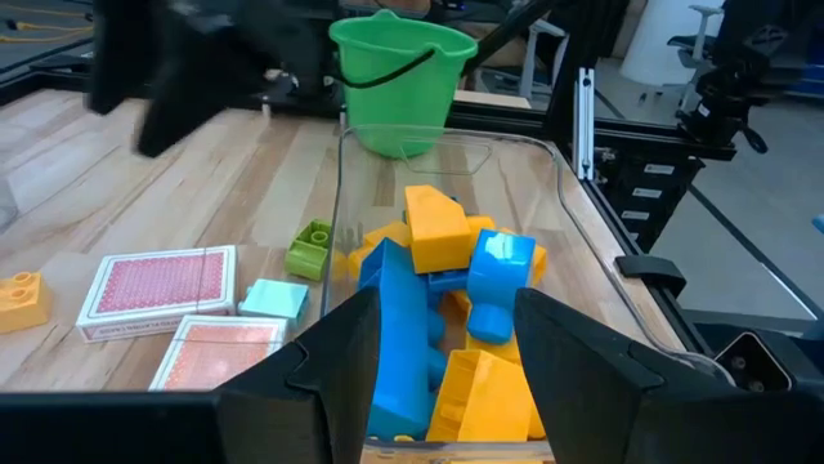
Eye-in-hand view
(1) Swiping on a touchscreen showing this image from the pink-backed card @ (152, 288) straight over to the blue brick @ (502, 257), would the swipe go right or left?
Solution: Right
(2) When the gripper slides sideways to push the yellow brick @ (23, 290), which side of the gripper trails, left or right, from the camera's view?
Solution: Right
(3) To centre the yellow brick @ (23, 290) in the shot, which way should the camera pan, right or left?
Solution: Left
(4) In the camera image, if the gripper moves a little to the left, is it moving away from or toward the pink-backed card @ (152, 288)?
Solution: Toward
